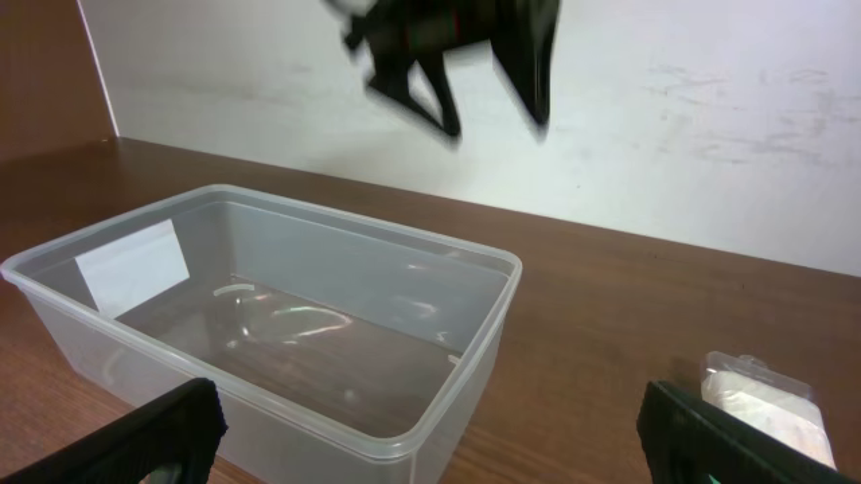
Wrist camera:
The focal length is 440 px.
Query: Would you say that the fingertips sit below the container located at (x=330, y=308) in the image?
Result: Yes
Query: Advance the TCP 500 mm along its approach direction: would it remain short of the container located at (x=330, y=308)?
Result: No
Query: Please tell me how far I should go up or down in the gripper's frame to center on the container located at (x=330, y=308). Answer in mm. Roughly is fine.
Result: 162 mm down
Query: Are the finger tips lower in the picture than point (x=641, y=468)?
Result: No
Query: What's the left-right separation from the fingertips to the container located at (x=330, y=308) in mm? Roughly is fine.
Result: 94 mm left
